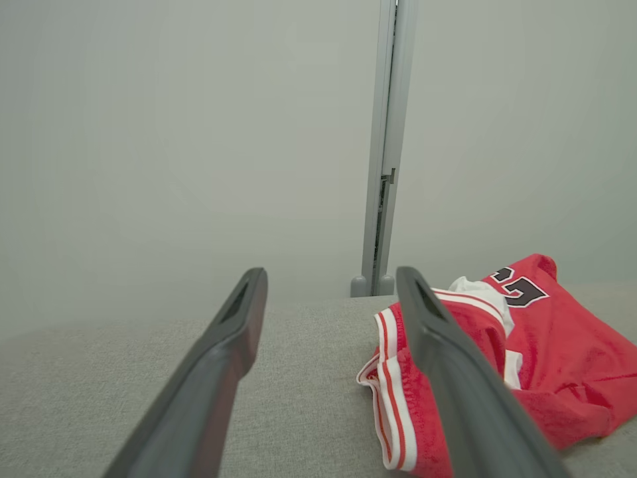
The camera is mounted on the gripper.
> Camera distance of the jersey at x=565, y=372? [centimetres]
approximately 24.3 cm
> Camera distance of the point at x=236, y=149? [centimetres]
approximately 66.2 cm
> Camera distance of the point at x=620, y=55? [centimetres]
approximately 69.0 cm
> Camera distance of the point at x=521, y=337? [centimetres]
approximately 28.1 cm
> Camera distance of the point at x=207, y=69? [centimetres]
approximately 61.2 cm
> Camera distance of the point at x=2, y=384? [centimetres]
approximately 30.2 cm
